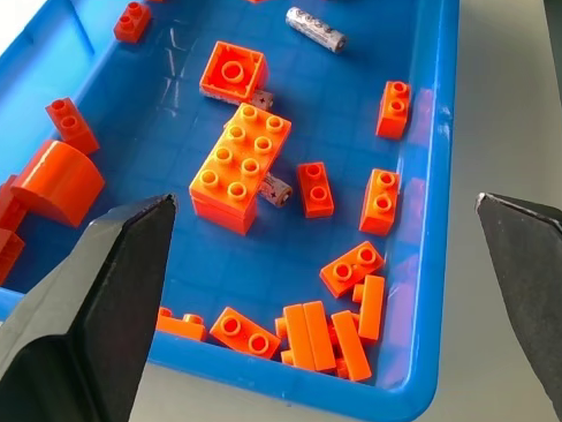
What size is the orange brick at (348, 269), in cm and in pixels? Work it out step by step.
Physical size ≈ 3.0 cm
Edge pixels: (326, 285), (377, 251)
Size in pixels = √((377 − 326)² + (285 − 251)²) = 61 px
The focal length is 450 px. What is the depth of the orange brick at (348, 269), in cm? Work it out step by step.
Depth = focal length × physical size / size in pixels = 450 × 3.0 / 61 = 22.1 cm
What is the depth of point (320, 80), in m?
0.293
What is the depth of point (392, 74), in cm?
29.9
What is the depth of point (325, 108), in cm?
28.1
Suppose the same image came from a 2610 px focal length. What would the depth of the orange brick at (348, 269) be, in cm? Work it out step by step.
Depth = focal length × physical size / size in pixels = 2610 × 3.0 / 61 = 128.4 cm
